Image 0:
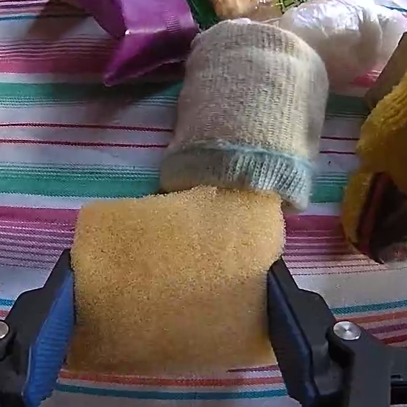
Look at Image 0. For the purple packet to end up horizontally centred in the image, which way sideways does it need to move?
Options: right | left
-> right
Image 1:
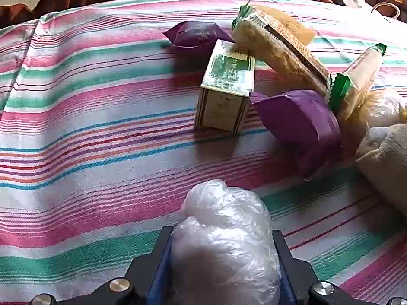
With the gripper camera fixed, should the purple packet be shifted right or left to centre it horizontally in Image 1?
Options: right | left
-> left
